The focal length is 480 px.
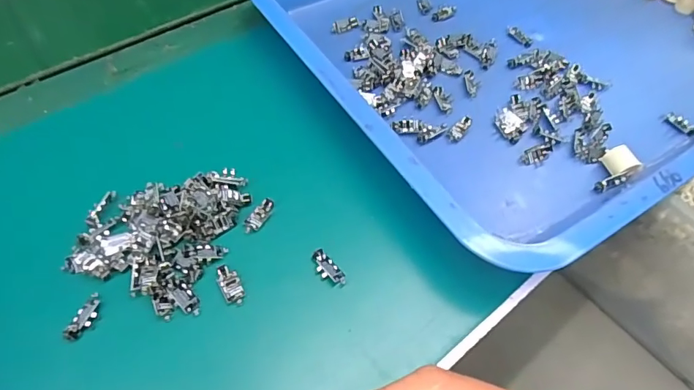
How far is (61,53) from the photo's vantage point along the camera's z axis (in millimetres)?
389

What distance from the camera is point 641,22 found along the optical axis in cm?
47.6

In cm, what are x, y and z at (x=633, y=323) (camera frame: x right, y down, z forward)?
(62.1, 27.9, 104.8)

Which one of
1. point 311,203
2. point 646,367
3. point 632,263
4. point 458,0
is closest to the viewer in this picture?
point 311,203

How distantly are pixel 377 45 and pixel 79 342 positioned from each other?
306 millimetres

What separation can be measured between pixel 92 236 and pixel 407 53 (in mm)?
274

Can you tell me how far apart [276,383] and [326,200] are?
0.120 meters

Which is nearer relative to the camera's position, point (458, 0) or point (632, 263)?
point (458, 0)

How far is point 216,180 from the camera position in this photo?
312 millimetres

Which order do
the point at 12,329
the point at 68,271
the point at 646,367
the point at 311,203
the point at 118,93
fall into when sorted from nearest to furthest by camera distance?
the point at 12,329 < the point at 68,271 < the point at 311,203 < the point at 118,93 < the point at 646,367

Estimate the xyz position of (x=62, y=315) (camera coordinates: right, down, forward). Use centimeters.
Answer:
(-15.9, 6.7, 26.2)

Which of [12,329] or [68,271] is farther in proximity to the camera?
[68,271]

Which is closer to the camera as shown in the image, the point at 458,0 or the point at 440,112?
the point at 440,112

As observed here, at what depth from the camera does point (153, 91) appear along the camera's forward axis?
0.370 meters

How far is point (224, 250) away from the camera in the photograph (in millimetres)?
293

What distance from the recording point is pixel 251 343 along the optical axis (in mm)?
283

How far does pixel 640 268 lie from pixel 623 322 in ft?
0.578

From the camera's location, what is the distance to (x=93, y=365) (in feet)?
0.823

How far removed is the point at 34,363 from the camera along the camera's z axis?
24.4 cm

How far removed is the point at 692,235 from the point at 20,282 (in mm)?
961

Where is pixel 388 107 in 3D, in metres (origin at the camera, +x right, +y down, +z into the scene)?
(0.032, -0.068, 0.370)

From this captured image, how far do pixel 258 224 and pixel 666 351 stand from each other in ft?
3.545

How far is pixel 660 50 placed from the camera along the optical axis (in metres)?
0.454
